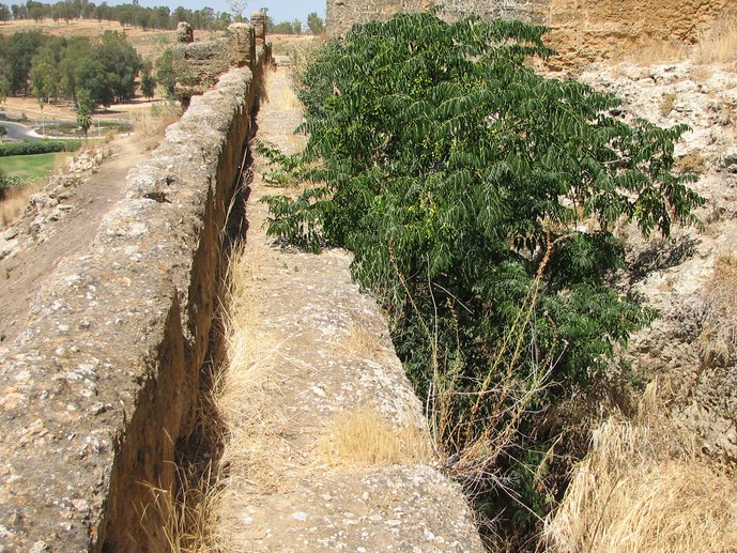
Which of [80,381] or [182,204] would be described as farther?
[182,204]

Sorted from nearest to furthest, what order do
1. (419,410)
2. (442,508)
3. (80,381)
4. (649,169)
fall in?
(80,381) → (442,508) → (419,410) → (649,169)

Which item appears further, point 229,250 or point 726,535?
point 229,250

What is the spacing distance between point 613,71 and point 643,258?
3.16 meters

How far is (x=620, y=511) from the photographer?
10.2ft

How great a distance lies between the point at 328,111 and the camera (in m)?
6.31

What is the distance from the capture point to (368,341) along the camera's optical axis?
4076 millimetres

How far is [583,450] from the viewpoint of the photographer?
177 inches

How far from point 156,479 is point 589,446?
2966mm

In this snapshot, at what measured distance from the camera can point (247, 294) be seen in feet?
15.3

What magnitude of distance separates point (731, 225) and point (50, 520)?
5292 millimetres

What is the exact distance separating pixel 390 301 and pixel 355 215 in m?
1.09

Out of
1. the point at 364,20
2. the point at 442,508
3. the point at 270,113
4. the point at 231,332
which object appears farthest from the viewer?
the point at 364,20

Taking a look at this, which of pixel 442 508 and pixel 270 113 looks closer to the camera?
pixel 442 508

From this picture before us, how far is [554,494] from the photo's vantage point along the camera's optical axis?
4285 millimetres

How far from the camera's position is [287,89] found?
15.6m

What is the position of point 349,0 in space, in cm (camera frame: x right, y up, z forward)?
(-49, 715, 1725)

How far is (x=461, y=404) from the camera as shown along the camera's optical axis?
13.9 feet

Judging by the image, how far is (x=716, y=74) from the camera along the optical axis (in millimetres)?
6749

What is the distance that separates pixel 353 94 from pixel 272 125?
589 centimetres

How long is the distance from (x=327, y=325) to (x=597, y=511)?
1.93 m

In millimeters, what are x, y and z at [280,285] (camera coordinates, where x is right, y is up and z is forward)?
(-646, -64, 4881)

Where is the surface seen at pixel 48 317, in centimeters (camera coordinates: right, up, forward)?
(-118, -15, 246)
